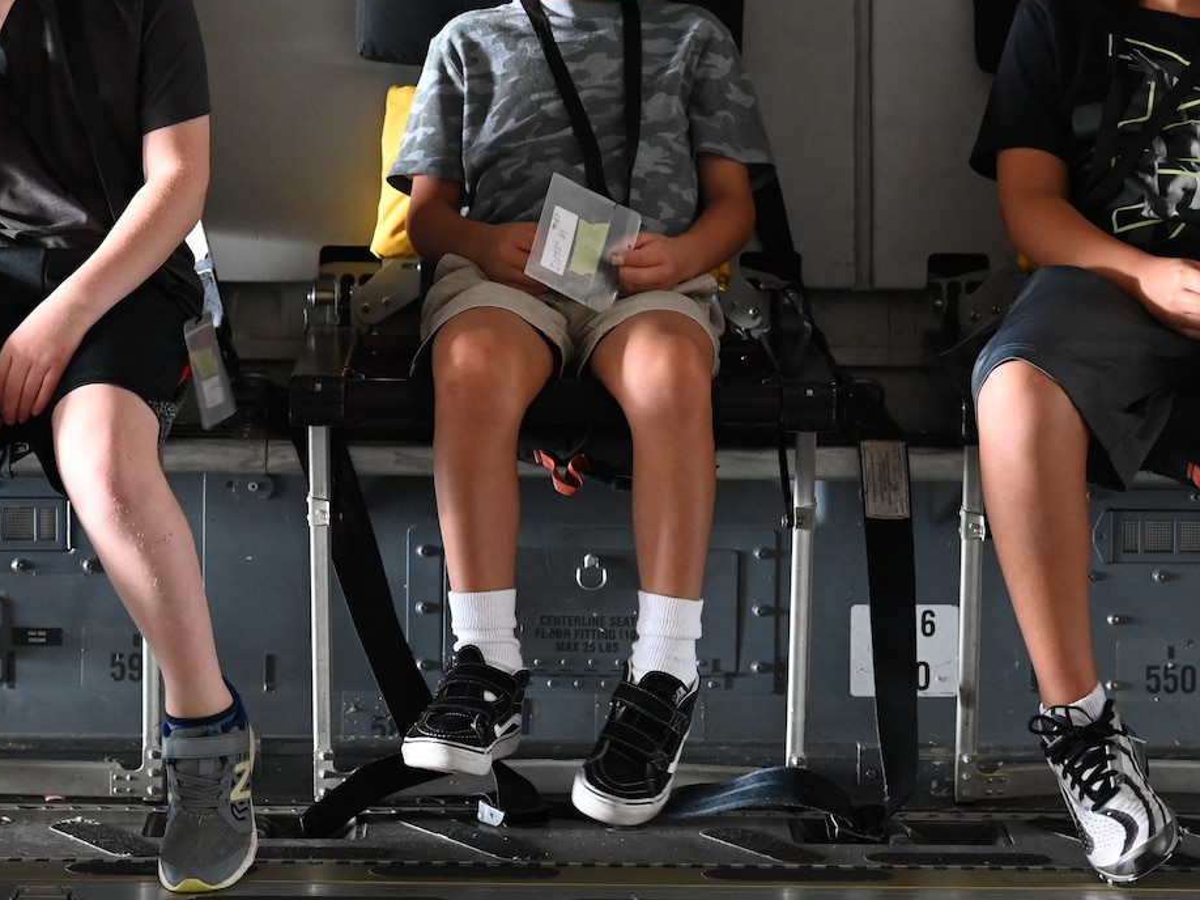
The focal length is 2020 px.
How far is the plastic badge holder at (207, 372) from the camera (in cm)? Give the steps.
Endpoints: (197, 317), (220, 426)
Actual size ≈ 15.4 cm
Size in pixels = sqrt((220 - 197)^2 + (426 - 317)^2) = 111 px
Distance = focal length * actual size / size in pixels = 2020 * 15.4 / 111 = 280.3 cm
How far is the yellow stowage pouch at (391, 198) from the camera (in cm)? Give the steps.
Endpoints: (392, 86), (393, 259)
Actual size ≈ 28.4 cm
Size in pixels = sqrt((393 - 392)^2 + (259 - 86)^2) = 173 px
Distance = focal length * actual size / size in pixels = 2020 * 28.4 / 173 = 331.6 cm
